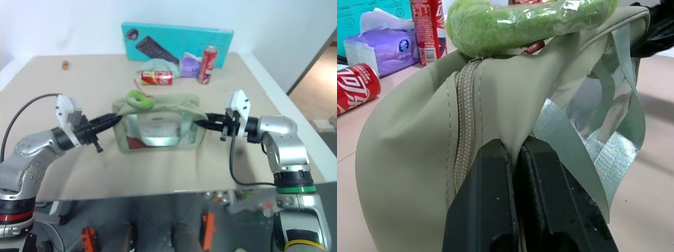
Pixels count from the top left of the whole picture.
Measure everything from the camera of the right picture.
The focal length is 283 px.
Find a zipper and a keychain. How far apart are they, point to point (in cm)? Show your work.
Zipper: at (464, 124), depth ~ 11.2 cm
Keychain: at (529, 21), depth ~ 11.1 cm
Offset in the image plane ~ 4.8 cm
Depth offset = 11.2 - 11.1 = 0.1 cm
Distance = sqrt(offset in the image plane**2 + depth offset**2) = sqrt(4.8**2 + 0.1**2) = 4.8 cm
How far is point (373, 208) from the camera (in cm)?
12.6
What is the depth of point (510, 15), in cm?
11.2
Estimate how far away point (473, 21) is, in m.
0.113
